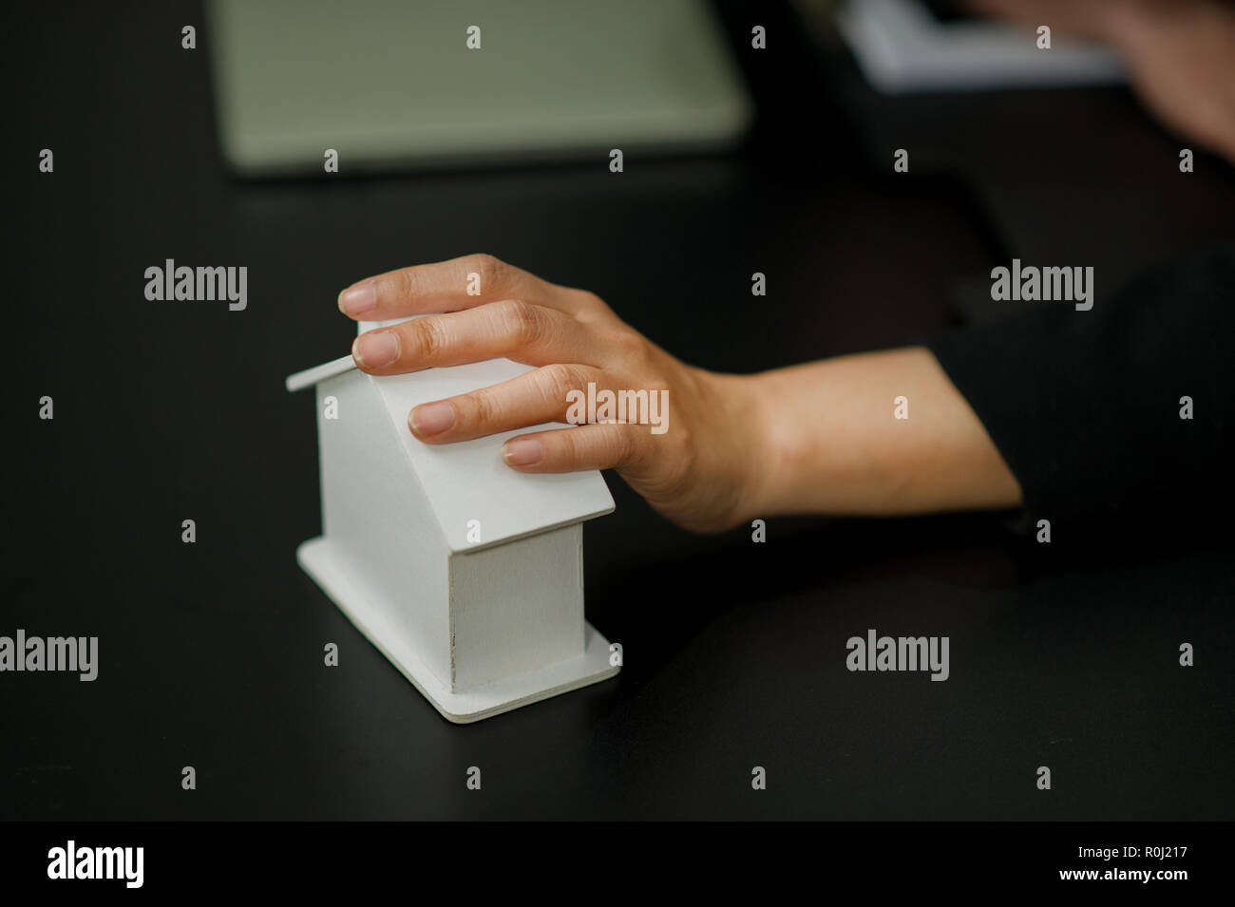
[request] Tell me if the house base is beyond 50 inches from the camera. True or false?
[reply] False.
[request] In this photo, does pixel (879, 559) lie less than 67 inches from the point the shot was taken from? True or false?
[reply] True.
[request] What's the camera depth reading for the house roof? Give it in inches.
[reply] 24.7 inches.
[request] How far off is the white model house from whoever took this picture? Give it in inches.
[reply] 24.0 inches.
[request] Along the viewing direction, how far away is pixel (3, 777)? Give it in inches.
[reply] 24.2 inches.
